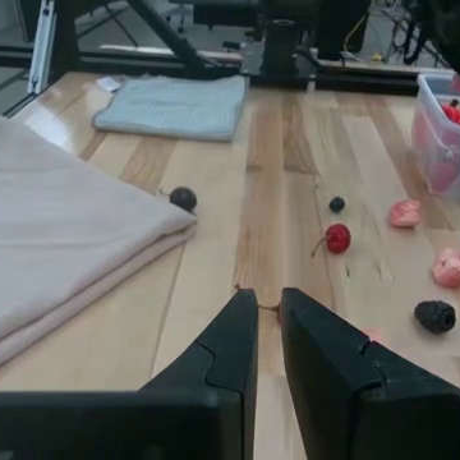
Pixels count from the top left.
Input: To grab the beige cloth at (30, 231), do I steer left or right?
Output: Left.
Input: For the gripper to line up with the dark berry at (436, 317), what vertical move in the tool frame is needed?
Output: Down by 3.9 in.
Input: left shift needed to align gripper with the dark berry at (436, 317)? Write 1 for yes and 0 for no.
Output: 0
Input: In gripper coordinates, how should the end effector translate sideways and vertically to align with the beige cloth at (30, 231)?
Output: Left by 7.1 in and down by 2.6 in.
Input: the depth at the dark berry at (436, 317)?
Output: 11.2 in.
